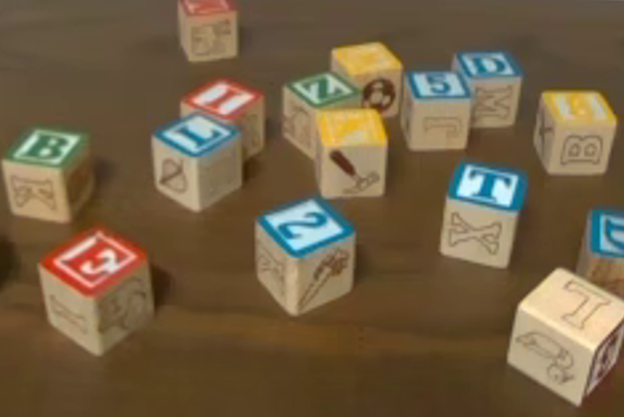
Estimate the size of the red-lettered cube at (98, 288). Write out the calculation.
True size: about 4.4 cm
Opposite edges: (50, 320), (145, 257)
Size in pixels = sqrt((145 - 50)^2 + (320 - 257)^2) = 114 px
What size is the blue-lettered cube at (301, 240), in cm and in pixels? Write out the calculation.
True size: about 4.1 cm
Opposite edges: (288, 205), (324, 302)
Size in pixels = sqrt((324 - 288)^2 + (302 - 205)^2) = 103 px
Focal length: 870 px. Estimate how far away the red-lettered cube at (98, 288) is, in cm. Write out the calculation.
Distance = focal length * true size / size in pixels = 870 * 4.4 / 114 = 33.6 cm
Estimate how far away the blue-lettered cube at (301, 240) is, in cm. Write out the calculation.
Distance = focal length * true size / size in pixels = 870 * 4.1 / 103 = 34.6 cm
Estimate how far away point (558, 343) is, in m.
0.30
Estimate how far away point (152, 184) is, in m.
0.41
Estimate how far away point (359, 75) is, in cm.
44.4
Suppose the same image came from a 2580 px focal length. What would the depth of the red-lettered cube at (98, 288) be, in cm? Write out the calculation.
Distance = focal length * true size / size in pixels = 2580 * 4.4 / 114 = 99.6 cm
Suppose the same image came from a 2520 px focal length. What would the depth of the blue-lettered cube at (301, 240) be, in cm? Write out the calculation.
Distance = focal length * true size / size in pixels = 2520 * 4.1 / 103 = 100.3 cm
